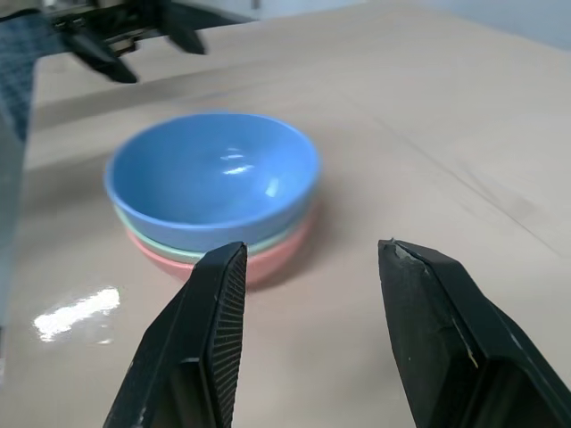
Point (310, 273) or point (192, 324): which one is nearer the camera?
Point (192, 324).
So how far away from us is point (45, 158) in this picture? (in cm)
Roughly 39.1 cm.
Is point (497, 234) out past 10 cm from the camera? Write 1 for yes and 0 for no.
1
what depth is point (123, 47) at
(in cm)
Roughly 31.6 cm.
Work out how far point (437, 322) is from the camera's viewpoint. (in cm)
Roughly 6.5 cm.
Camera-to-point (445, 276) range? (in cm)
Roughly 7.0 cm.
